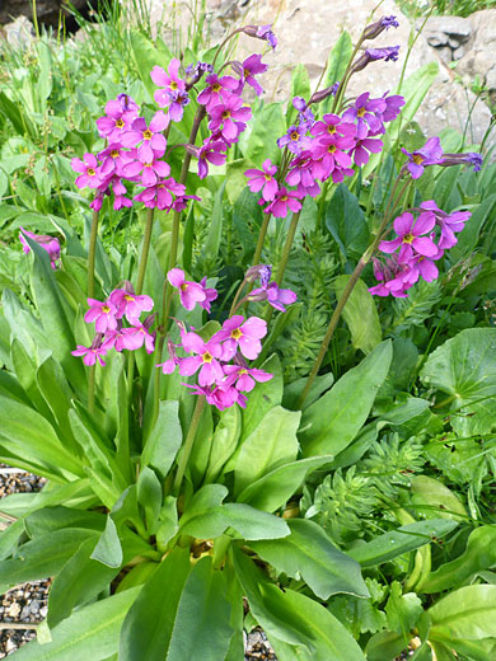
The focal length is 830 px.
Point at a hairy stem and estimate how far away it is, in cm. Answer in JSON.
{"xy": [188, 444], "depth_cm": 51.8}
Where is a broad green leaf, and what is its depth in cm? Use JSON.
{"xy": [84, 632], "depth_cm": 51.2}
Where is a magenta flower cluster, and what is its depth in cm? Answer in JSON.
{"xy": [323, 150], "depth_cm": 43.9}
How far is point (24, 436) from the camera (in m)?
0.573
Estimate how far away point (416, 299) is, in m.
0.630
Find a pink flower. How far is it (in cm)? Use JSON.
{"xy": [411, 237], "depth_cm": 45.7}
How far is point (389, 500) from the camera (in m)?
0.612
